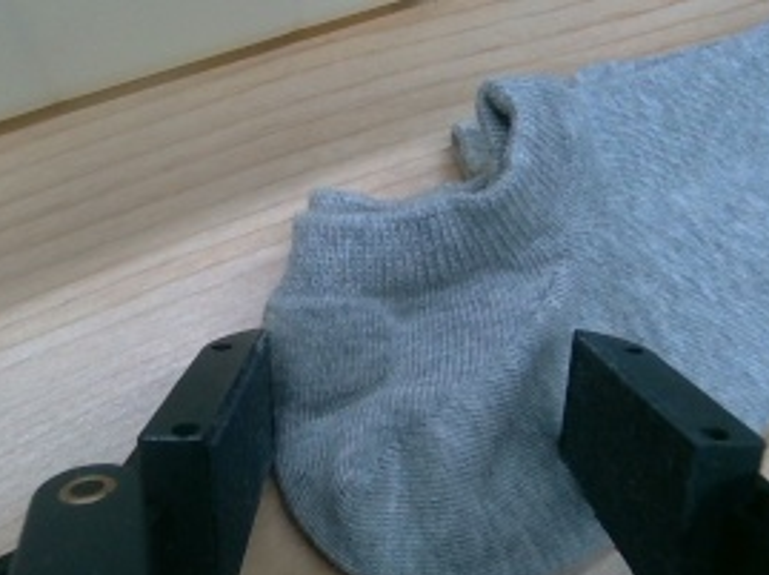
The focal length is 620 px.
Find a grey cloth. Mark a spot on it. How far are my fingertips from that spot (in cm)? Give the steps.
Where the fingertips would meet: pixel (413, 385), depth ≈ 11.4 cm
Grey cloth: pixel (707, 207), depth ≈ 12.6 cm
Ahead = object depth - fingertip depth = 12.6 - 11.4 = 1.2 cm
Right of the fingertips ≈ 6.1 cm
Down from the fingertips ≈ -3.5 cm
Total distance = sqrt(ahead^2 + right^2 + down^2) = sqrt(1.2^2 + 6.1^2 + (-3.5)^2) = 7.1 cm
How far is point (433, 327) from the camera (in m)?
0.10
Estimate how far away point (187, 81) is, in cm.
14.4
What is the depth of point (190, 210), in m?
0.13
